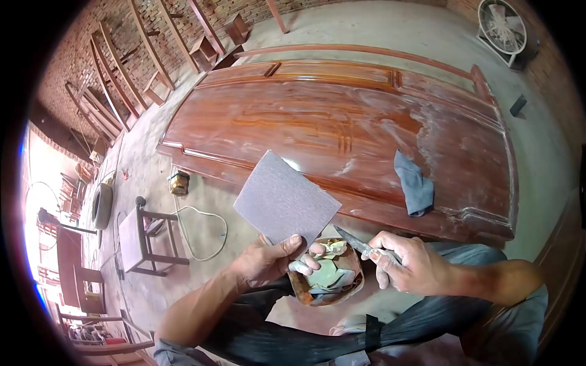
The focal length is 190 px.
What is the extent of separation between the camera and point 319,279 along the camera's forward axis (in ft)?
1.92

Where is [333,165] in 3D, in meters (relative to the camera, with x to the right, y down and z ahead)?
(0.074, -0.065, 0.553)

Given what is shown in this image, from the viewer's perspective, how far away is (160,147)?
0.79m

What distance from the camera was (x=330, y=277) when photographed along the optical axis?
0.57 m

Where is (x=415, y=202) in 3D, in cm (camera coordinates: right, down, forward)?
(28.9, 4.1, 44.4)

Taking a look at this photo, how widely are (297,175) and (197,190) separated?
901 millimetres

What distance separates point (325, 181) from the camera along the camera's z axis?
0.55 m

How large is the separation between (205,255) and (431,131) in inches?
43.56

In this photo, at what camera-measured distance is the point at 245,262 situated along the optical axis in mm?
256

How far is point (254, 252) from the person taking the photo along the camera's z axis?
26.2 centimetres

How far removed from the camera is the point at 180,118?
796mm

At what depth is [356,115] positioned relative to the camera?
582 mm

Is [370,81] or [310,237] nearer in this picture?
[310,237]

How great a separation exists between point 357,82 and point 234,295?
786 millimetres

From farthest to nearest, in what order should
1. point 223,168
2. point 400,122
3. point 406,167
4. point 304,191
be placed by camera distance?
point 223,168 > point 400,122 > point 406,167 > point 304,191

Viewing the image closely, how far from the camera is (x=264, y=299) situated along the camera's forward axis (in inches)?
16.63

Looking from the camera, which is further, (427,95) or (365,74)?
(365,74)

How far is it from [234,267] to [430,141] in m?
0.63

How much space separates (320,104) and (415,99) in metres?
0.37

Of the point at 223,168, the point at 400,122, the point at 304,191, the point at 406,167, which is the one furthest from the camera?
the point at 223,168

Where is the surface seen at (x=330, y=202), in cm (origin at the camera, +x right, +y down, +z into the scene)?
(3.1, 2.1, 25.8)

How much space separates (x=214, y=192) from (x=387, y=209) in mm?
795

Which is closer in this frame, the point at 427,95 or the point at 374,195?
the point at 374,195
